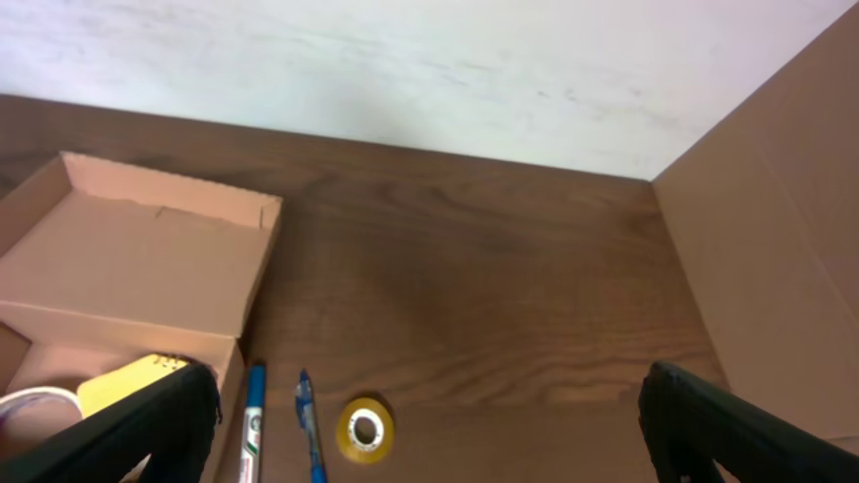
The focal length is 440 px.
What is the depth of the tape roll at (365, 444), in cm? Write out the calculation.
True size ≈ 5.6 cm
Edges: (337, 425), (394, 435)
Size in the image = √((394 - 337)² + (435 - 425)²) = 58 px
Depth = focal length · true size / size in the image = 440 · 5.6 / 58 = 42.5 cm
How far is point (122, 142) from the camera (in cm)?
51.3
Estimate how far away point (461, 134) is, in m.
0.615
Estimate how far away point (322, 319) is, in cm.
47.2
